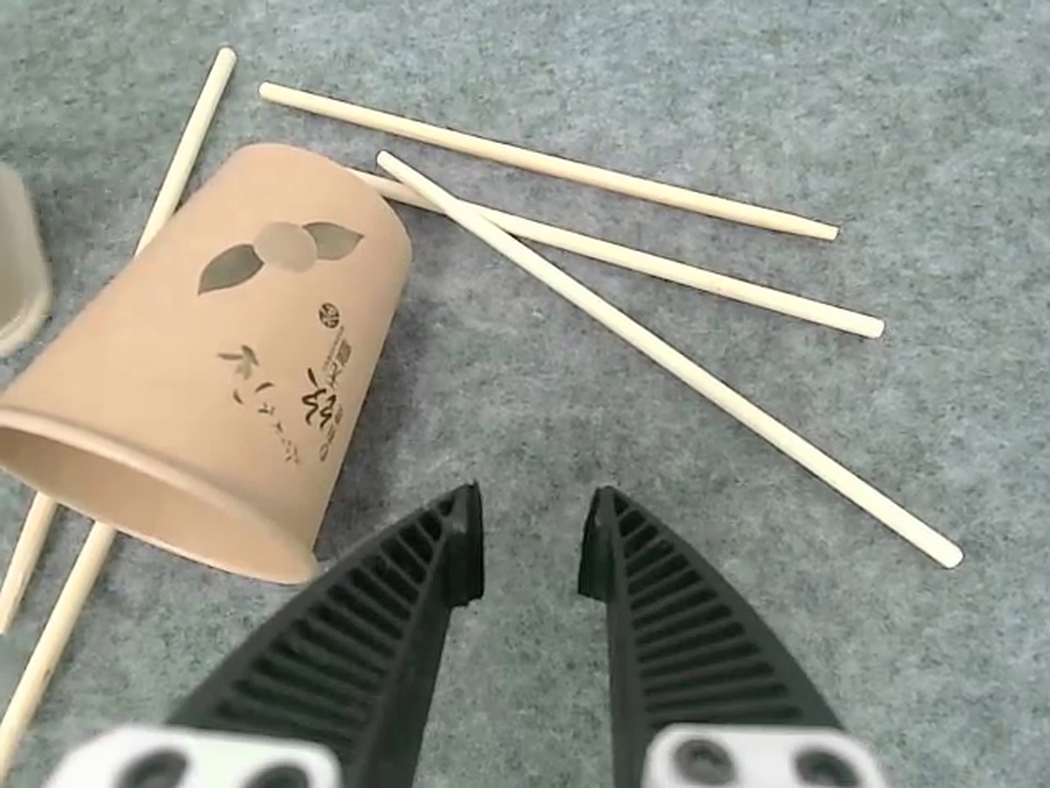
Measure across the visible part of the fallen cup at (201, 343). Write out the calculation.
Real size ≈ 9.7 cm
Edge pixels: (141, 538), (263, 145)
Size in the image = √((263 − 141)² + (538 − 145)²) = 412 px
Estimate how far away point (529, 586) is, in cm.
18.4
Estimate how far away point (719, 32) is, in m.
0.257
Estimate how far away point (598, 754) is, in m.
0.168
